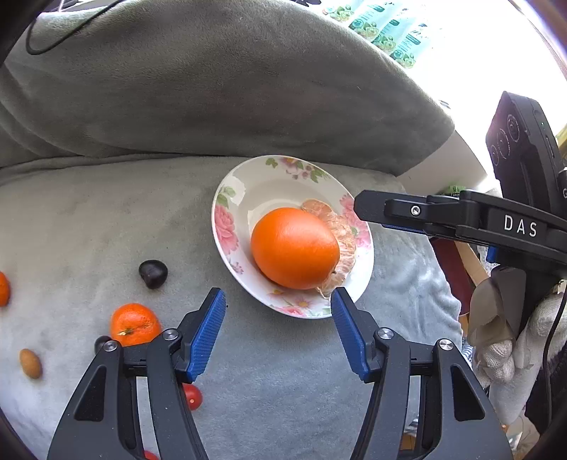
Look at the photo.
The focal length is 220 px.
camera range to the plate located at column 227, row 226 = 19 cm.
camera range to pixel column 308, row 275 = 16 cm.
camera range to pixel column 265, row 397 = 15 cm.
